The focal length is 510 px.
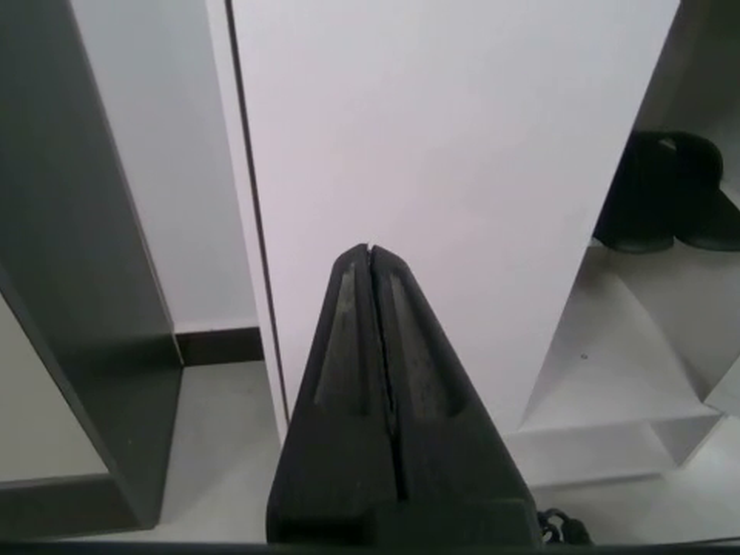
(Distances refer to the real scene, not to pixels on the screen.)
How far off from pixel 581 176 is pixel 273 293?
0.818ft

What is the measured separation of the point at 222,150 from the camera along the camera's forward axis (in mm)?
615

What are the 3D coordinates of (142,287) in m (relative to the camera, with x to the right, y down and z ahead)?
(-0.307, 0.014, 0.657)

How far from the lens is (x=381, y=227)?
381 mm

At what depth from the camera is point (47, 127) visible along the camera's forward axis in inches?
17.04

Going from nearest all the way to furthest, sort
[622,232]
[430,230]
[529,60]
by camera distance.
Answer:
[529,60] < [430,230] < [622,232]

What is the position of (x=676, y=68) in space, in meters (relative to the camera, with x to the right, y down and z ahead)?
(0.374, -0.257, 0.653)

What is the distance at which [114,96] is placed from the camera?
559 mm

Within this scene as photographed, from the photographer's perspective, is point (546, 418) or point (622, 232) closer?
point (622, 232)

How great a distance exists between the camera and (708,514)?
68.8cm

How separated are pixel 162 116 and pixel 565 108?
450 mm

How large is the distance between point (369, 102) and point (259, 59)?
0.234ft

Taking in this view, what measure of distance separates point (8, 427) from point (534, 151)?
0.53m

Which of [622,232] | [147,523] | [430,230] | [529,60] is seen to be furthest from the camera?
[147,523]

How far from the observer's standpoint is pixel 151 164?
0.61 metres

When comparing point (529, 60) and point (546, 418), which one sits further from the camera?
point (546, 418)

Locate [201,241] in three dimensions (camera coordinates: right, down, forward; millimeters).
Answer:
(-238, -51, 693)

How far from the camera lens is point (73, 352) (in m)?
0.45

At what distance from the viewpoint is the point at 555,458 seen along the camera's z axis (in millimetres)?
693

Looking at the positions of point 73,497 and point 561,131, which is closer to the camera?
point 561,131

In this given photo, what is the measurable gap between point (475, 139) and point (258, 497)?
0.55m

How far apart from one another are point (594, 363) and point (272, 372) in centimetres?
43.2

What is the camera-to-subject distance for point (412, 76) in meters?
0.31
